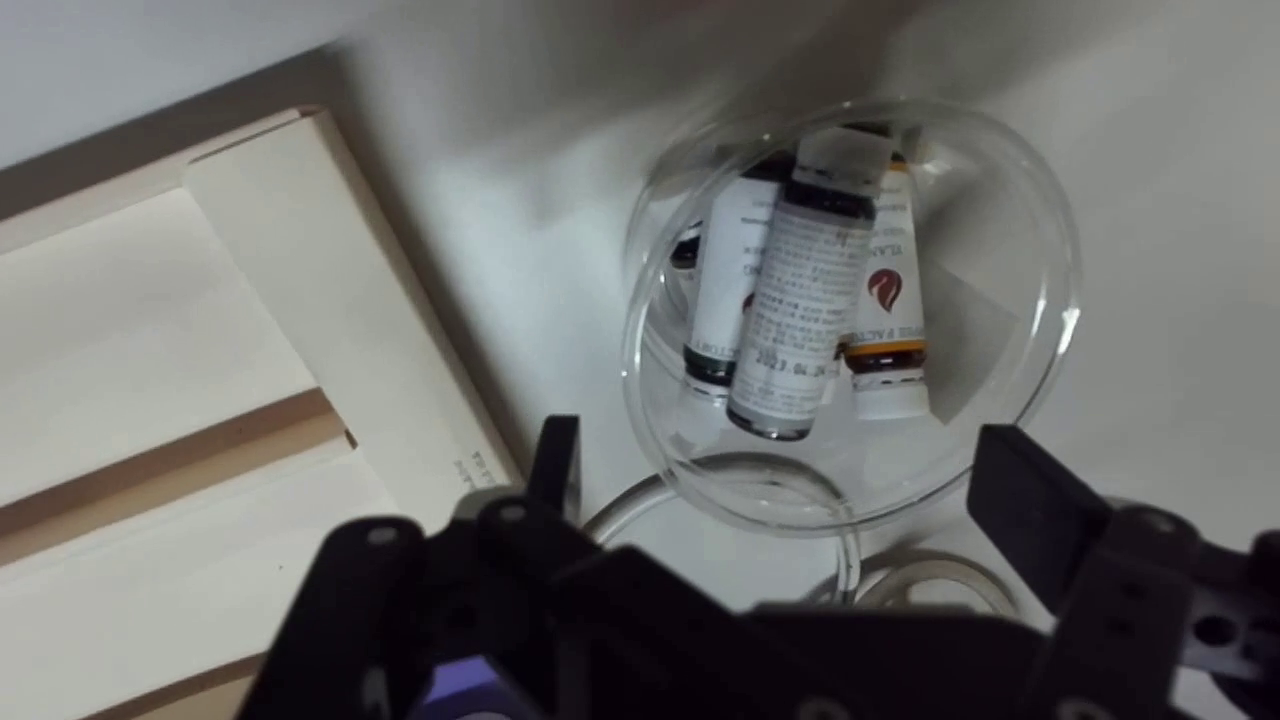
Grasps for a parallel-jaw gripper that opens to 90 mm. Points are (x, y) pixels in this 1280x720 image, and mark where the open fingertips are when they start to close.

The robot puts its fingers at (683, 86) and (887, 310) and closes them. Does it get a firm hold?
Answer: Yes

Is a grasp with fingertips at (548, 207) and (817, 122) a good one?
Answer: No

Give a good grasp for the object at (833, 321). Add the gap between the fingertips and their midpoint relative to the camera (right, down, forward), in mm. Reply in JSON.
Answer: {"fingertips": [[620, 290], [889, 313]], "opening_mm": 81, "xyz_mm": [33, -17, 207]}

